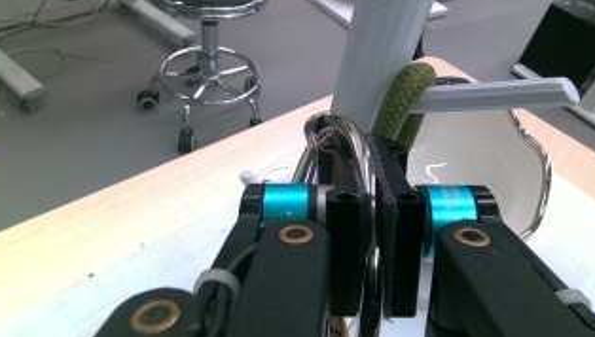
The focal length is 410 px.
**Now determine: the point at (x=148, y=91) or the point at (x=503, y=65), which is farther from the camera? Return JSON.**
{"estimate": "point at (x=503, y=65)"}

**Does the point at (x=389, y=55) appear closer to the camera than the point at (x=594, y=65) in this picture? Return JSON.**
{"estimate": true}

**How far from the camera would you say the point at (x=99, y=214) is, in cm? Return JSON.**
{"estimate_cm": 32.5}

